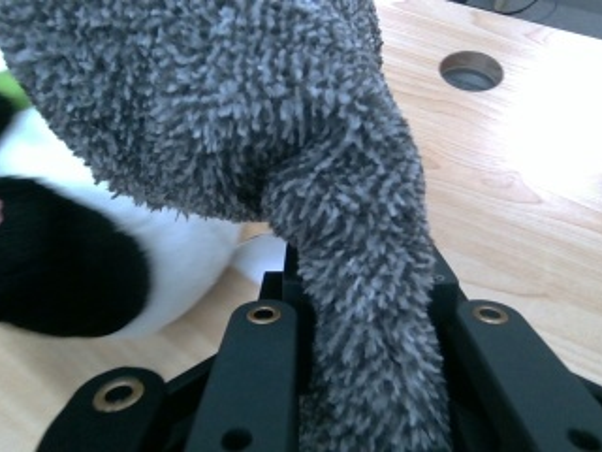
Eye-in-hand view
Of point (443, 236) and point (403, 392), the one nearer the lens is point (403, 392).
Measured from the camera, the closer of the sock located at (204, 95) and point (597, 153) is the sock located at (204, 95).
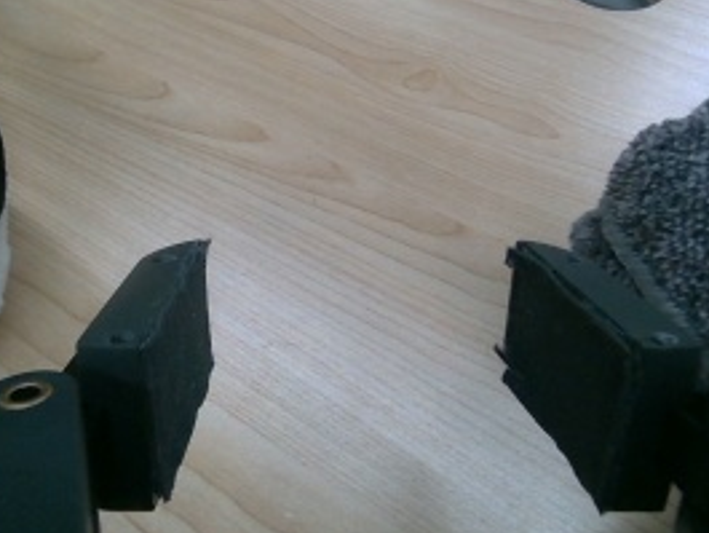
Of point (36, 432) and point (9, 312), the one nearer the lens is point (36, 432).
